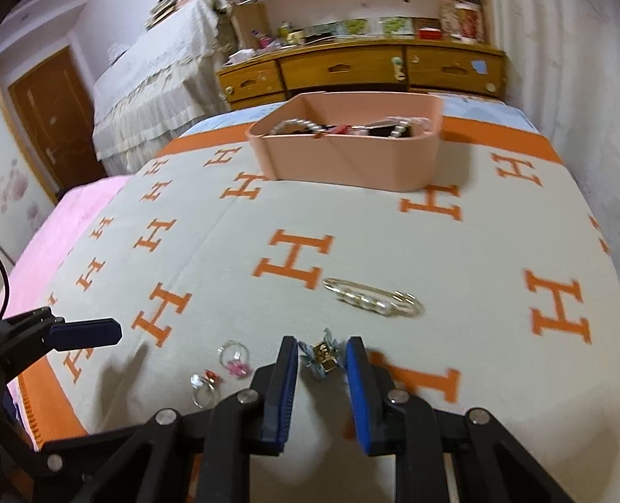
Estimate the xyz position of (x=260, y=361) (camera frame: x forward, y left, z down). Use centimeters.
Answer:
(13.4, 2.7, 5.8)

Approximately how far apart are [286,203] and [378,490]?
0.677 ft

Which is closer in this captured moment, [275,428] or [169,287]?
[275,428]

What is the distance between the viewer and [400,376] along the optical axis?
11.1cm

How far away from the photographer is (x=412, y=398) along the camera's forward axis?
72mm

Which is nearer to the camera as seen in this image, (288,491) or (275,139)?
(288,491)

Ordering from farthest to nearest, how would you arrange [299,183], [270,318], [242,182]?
[242,182]
[299,183]
[270,318]

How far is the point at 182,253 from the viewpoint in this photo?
0.215 meters

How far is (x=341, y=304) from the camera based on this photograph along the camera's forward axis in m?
0.146

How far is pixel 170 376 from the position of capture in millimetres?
138

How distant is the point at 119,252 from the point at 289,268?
220 mm

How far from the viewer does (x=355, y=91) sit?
2.932 ft

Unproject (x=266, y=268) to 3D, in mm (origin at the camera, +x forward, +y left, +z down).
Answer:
(178, 29, 11)

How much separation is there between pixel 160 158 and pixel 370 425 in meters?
0.536

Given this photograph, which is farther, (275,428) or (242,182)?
(242,182)

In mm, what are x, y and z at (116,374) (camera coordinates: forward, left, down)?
(147, 144, 86)

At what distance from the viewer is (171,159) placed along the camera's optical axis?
414 millimetres

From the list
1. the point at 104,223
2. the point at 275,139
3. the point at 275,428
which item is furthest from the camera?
the point at 104,223

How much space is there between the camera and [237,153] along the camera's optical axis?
0.331 m

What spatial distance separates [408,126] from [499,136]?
0.137 metres

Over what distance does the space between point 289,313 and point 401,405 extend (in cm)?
9.1

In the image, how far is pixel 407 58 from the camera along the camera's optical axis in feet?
2.322

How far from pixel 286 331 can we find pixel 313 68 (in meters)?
1.052
